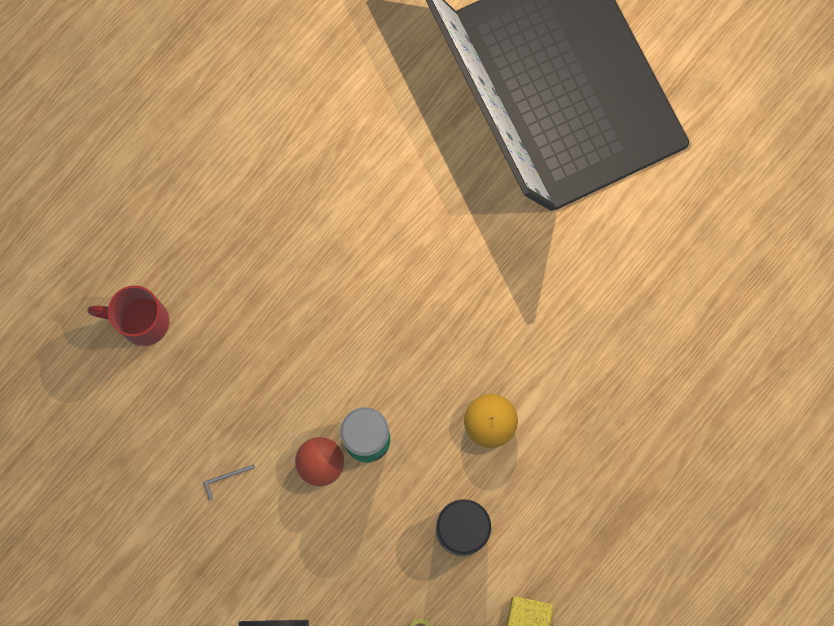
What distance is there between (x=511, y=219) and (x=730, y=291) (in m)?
0.334

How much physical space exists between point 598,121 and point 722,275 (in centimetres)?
29.0

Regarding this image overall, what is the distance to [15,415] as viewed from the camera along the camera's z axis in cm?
233.4

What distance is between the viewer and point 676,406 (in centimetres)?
233.4

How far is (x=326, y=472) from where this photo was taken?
2.256 meters

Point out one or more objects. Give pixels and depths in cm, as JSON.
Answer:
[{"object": "mug", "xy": [135, 315], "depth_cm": 235.4}]

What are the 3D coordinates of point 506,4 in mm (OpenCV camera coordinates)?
(133, -458, 2425)

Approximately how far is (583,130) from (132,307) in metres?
0.706

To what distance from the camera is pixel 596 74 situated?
2406 mm

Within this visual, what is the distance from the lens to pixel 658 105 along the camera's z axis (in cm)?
239.8

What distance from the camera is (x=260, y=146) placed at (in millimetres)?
2401

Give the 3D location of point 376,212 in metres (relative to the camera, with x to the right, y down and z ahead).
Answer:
(-0.059, -0.147, 2.383)

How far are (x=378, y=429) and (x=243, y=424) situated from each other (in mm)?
232

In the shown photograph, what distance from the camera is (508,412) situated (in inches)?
89.39

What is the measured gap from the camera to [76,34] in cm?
243.1
